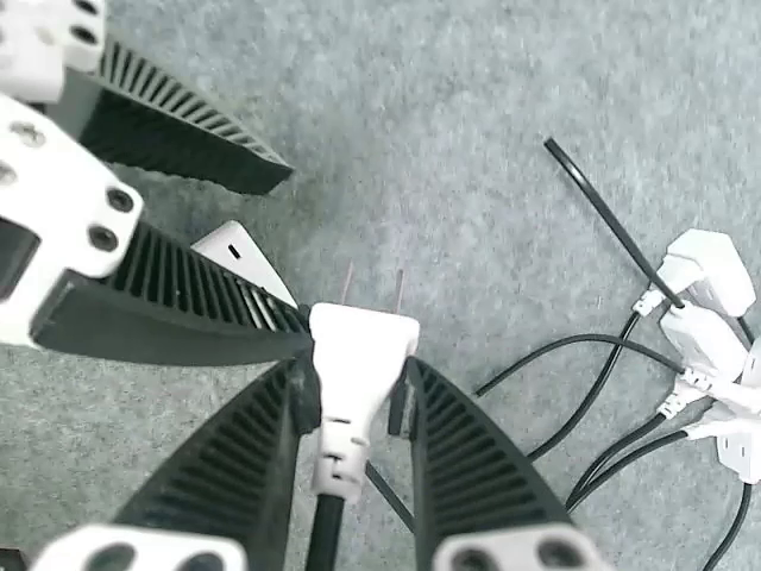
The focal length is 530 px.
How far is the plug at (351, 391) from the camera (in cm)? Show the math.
Actual span ≈ 4.0 cm
Edge pixels: (334, 494), (366, 309)
Span in pixels = sqrt((366 - 334)^2 + (494 - 309)^2) = 188 px
Distance = focal length * actual span / span in pixels = 530 * 4.0 / 188 = 11.3 cm
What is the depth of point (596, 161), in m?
0.299
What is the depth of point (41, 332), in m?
0.087
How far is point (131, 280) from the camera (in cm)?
9.6
